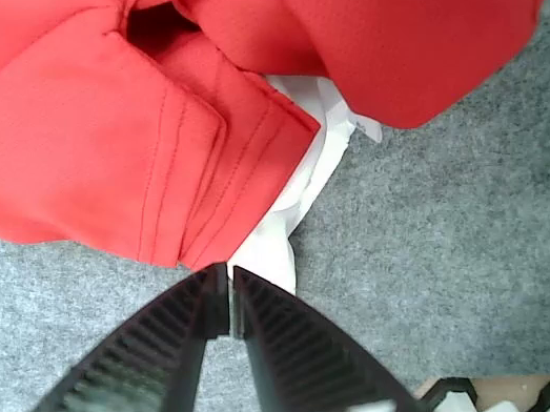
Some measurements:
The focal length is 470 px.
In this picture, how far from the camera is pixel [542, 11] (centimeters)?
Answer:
19.0 cm
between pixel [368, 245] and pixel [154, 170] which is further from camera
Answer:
Pixel [368, 245]
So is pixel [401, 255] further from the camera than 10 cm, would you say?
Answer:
Yes
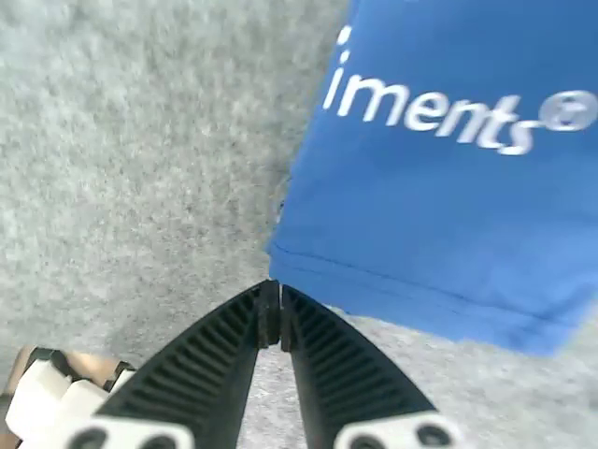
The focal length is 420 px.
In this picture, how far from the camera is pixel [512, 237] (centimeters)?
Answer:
15.6 cm
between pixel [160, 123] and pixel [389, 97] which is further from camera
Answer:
Pixel [160, 123]
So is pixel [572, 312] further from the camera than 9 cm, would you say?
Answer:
Yes
